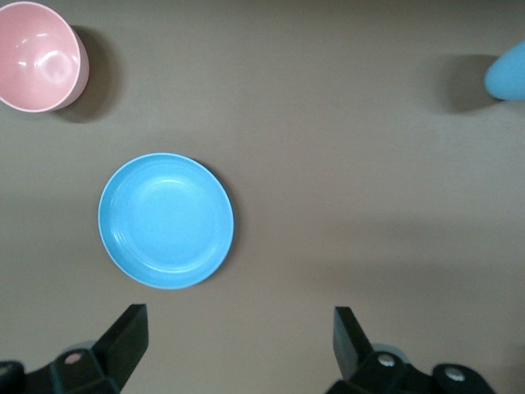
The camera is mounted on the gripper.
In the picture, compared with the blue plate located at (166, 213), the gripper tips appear lower.
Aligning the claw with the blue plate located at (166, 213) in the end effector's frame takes 5 in left and 0 in up.
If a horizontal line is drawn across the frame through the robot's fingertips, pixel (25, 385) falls below it.
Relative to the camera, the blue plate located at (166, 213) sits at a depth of 19 in.
